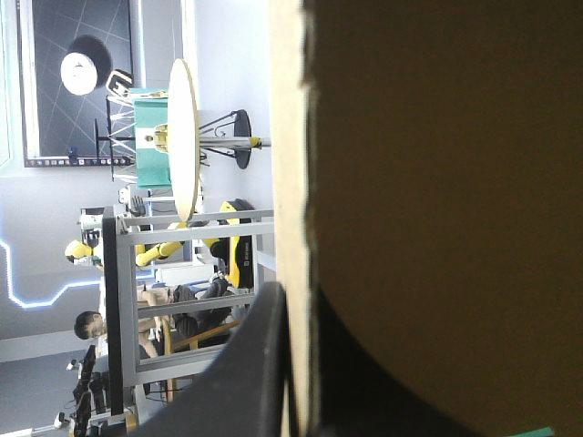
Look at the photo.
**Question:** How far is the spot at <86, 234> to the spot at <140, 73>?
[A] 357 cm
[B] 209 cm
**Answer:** B

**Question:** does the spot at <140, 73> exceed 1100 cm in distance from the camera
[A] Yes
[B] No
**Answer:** B

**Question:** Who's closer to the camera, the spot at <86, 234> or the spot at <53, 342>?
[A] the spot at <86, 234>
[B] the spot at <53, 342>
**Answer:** A

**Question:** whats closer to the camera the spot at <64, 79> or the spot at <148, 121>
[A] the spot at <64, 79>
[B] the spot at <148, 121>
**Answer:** B

